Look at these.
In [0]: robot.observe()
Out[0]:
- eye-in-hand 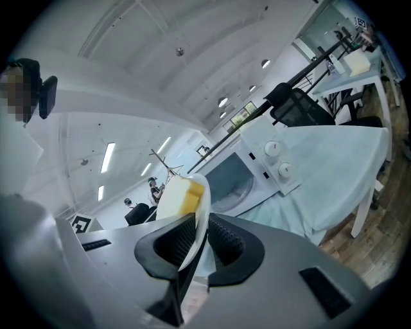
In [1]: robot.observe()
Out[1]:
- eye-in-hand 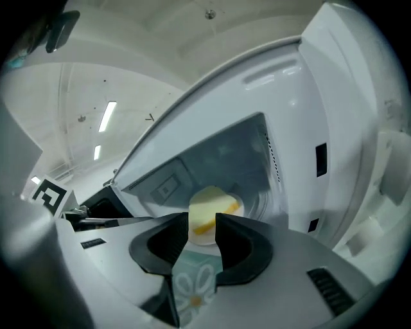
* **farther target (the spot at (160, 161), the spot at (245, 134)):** The spot at (245, 134).
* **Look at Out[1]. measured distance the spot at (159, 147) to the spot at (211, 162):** 28.4 centimeters.
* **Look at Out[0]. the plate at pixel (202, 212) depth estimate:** 10.6 centimeters.
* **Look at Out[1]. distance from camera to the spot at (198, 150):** 35.6 centimeters.
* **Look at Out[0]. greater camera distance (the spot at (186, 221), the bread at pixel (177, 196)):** The bread at pixel (177, 196).
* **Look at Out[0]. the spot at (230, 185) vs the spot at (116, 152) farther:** The spot at (116, 152).
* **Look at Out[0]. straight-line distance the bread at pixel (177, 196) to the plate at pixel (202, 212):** 4.3 centimeters.
